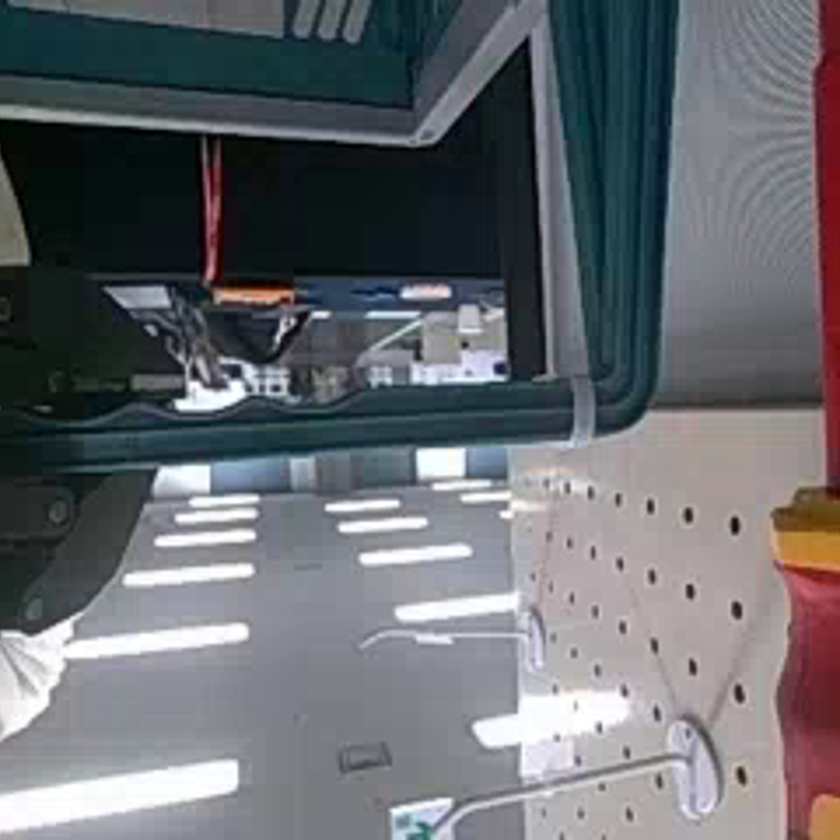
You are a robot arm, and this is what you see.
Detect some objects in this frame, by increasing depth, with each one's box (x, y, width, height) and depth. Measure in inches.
metal pegboard hook: [427, 718, 297, 122]; 11.2 in
ceiling light: [472, 693, 158, 56]; 17.8 in

